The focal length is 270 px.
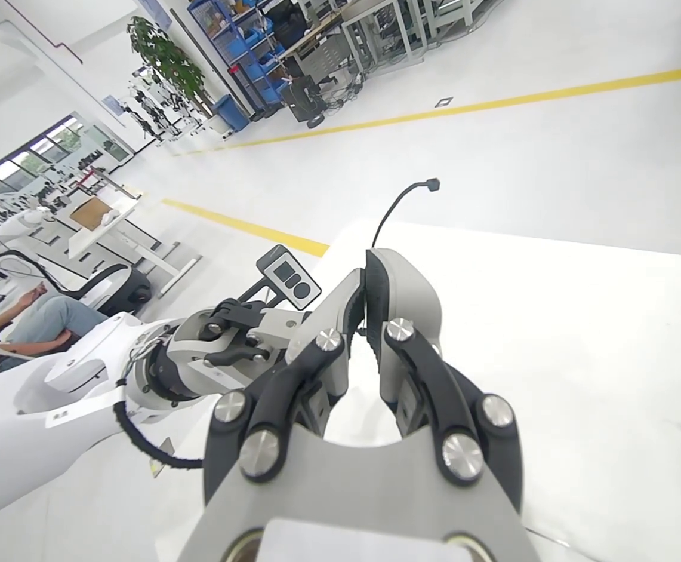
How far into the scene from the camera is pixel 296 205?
2.245 metres

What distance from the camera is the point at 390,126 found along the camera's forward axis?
2.290 metres

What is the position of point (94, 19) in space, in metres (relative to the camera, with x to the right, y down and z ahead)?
(-4.122, -4.412, 4.565)

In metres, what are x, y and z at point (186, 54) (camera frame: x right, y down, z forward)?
(-2.338, -3.489, 4.104)

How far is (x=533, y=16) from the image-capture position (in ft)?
7.056

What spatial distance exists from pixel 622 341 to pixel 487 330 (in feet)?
0.400

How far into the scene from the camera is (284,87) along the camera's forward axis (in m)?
3.311

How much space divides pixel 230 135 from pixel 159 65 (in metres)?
1.240

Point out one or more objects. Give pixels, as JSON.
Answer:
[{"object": "zip tie", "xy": [390, 209]}]

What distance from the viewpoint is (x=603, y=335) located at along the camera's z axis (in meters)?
0.253

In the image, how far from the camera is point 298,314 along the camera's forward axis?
0.580 feet

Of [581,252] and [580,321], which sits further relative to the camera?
[581,252]

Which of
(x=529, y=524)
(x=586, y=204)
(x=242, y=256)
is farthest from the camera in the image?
(x=242, y=256)

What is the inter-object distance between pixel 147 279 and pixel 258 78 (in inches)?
138.49

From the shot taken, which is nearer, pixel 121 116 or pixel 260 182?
pixel 260 182

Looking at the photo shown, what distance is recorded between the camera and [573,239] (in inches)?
38.77

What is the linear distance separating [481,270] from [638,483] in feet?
0.797

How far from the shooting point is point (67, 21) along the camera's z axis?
14.721 ft
